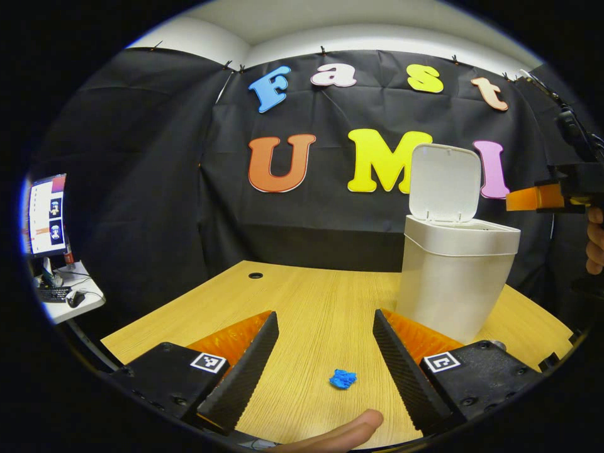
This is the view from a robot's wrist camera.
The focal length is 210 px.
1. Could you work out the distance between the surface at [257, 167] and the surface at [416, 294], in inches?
~29.2 in
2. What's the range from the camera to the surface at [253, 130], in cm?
~77.4 cm
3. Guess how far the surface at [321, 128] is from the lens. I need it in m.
~0.725 m
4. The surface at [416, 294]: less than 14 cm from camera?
no
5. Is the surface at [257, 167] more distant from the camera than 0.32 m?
yes
